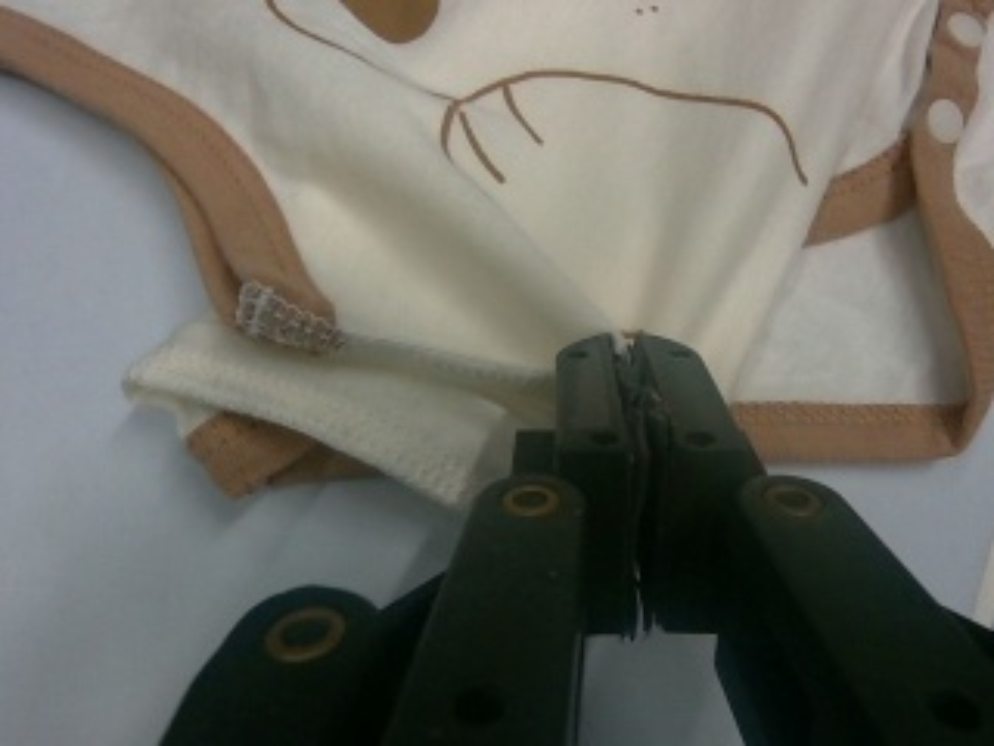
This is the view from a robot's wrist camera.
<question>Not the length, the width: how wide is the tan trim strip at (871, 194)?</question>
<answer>Approximately 1.2 cm.</answer>
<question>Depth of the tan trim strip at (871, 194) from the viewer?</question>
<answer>13.2 cm, roughly.</answer>
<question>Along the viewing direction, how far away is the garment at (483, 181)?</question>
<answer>12.2 cm from the camera.</answer>
